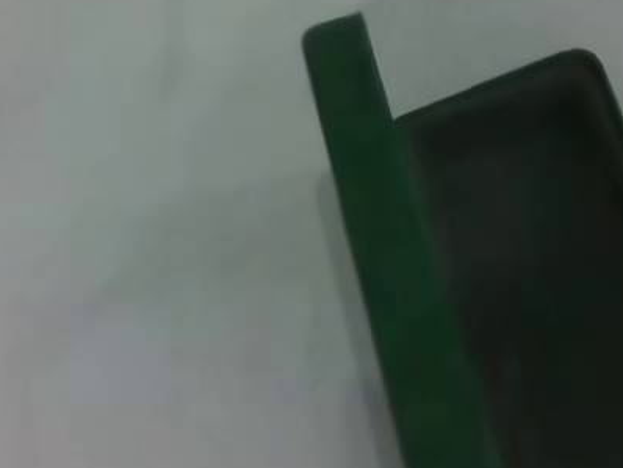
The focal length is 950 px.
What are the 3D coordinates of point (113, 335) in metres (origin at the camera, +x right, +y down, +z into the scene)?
(-0.065, 0.034, 0.314)

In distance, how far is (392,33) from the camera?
309 mm

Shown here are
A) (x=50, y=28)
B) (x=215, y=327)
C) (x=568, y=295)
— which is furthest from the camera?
(x=50, y=28)

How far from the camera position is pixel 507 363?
257 millimetres

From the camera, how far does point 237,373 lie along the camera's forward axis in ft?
0.96

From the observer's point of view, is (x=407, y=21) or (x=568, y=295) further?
(x=407, y=21)

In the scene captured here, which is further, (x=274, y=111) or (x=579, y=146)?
(x=274, y=111)

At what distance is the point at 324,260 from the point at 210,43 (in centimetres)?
9.7

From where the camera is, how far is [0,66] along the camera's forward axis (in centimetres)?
37.3

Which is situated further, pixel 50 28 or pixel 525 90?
pixel 50 28

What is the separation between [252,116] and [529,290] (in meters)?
0.11

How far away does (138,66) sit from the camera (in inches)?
13.61

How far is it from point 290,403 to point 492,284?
6.8cm

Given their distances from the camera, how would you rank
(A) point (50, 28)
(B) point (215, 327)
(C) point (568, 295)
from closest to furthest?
(C) point (568, 295) → (B) point (215, 327) → (A) point (50, 28)

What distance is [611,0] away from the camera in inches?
11.22

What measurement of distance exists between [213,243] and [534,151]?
0.10 metres

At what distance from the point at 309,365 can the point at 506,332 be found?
0.194 feet

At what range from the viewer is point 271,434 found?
0.28 metres

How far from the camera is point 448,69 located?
298mm

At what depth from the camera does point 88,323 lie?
31.9 centimetres

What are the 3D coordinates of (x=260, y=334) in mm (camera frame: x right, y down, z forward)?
(-16, 31, 293)

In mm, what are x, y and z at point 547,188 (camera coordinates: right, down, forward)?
(65, -13, 267)

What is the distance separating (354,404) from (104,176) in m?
0.13
